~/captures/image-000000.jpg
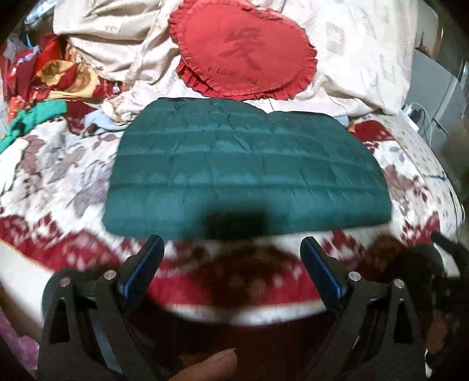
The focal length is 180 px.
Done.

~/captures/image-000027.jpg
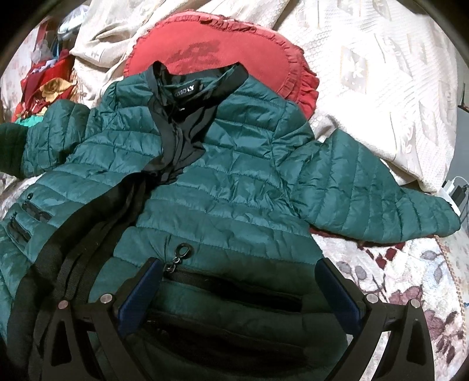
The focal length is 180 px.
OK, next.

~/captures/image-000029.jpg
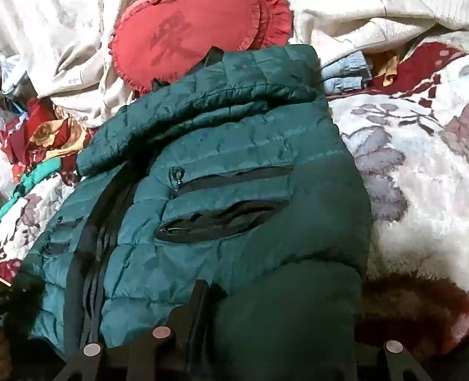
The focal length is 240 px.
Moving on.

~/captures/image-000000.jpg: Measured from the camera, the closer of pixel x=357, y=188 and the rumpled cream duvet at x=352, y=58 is pixel x=357, y=188.
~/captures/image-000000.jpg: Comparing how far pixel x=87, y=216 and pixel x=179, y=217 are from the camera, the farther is pixel x=87, y=216.
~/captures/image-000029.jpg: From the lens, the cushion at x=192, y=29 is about 416 mm away.
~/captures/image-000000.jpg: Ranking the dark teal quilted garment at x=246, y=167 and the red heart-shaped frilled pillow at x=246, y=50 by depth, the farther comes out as the red heart-shaped frilled pillow.
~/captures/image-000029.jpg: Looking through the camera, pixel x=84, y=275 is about 174 mm away.
